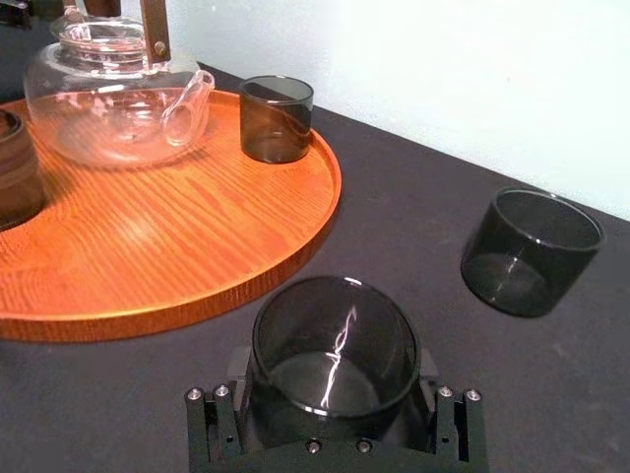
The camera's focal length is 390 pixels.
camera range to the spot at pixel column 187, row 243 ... 264 mm
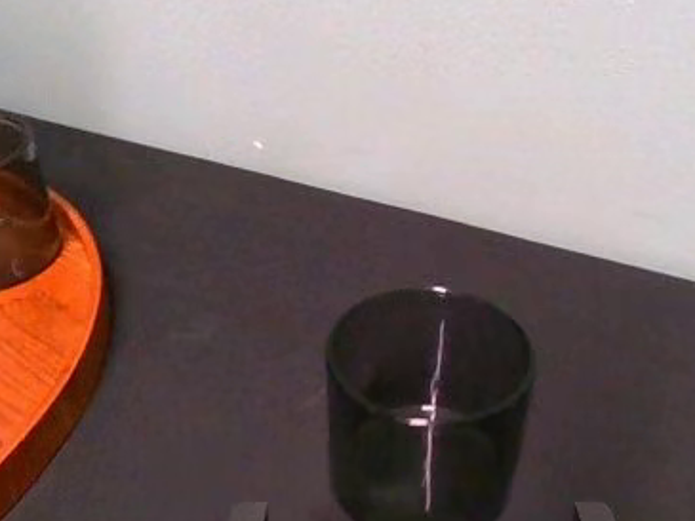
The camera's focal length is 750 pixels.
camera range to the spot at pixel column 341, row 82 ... 416 mm
